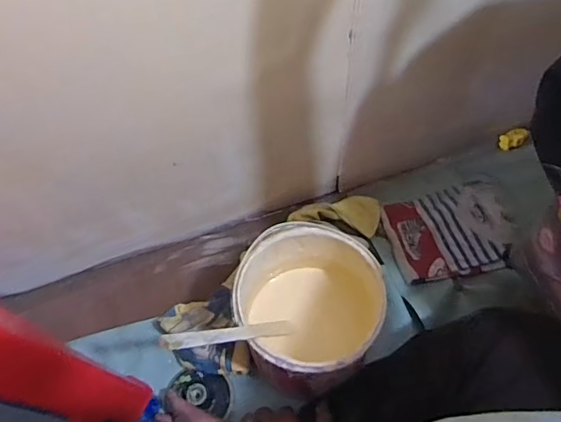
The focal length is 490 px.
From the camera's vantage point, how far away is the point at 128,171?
690mm

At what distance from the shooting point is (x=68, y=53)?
510 mm

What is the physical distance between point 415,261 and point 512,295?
149 millimetres

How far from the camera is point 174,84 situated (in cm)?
59.0

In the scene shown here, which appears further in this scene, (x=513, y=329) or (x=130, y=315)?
(x=130, y=315)

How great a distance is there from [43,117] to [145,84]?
0.12 meters

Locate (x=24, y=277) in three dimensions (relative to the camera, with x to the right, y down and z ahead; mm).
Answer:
(-388, 100, 740)

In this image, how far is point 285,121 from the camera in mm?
689

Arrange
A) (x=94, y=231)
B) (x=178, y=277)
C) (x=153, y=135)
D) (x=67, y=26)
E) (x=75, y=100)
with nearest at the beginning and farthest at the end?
(x=67, y=26)
(x=75, y=100)
(x=153, y=135)
(x=94, y=231)
(x=178, y=277)

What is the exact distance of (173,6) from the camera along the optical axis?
0.51m

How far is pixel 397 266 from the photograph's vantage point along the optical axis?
797mm

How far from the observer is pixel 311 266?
70.3 cm

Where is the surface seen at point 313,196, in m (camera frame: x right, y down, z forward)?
(0.059, -0.027, 0.879)

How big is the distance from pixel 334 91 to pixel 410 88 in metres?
0.23

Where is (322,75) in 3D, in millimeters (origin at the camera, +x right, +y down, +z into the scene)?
(57, -182, 660)

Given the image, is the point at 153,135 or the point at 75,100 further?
the point at 153,135

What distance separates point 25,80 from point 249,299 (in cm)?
37.3

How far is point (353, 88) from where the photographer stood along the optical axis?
69.6 centimetres

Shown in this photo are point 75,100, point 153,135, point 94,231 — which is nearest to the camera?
point 75,100

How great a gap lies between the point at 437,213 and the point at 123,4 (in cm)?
59.9

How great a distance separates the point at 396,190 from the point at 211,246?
356 mm

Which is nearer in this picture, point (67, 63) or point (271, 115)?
point (67, 63)

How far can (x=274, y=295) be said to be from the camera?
68.8 centimetres
